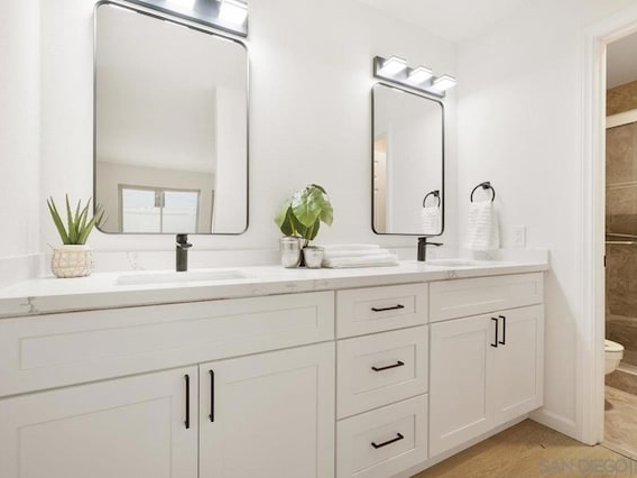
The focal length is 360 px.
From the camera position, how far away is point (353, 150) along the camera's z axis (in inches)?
81.2

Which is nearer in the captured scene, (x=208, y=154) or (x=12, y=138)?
(x=12, y=138)

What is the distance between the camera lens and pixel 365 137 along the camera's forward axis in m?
2.10

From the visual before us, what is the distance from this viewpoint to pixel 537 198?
2018mm

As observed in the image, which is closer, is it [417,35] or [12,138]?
[12,138]

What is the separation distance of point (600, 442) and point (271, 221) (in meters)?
1.98

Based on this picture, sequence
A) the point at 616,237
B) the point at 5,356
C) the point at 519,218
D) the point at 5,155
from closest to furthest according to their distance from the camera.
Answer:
the point at 5,356
the point at 5,155
the point at 519,218
the point at 616,237

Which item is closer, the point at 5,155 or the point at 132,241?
the point at 5,155

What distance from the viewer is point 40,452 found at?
0.83 m

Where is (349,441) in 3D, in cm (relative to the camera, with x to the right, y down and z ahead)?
(11, 72, 127)

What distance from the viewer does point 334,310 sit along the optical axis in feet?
4.10

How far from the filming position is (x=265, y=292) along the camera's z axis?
3.62ft

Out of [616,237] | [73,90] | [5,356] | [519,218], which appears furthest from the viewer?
[616,237]

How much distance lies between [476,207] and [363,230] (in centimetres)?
74

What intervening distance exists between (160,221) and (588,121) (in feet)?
6.87

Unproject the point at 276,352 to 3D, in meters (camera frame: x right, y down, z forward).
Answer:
(-0.13, 0.36, 1.13)

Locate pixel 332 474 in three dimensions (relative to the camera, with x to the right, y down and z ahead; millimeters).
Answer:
(48, 814, 1241)

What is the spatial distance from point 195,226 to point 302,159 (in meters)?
0.65

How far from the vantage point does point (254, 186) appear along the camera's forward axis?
68.9 inches

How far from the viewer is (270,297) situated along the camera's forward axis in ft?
3.70

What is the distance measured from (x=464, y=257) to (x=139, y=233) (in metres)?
1.96

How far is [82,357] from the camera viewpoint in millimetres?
866

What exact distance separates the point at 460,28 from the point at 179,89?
1830 mm
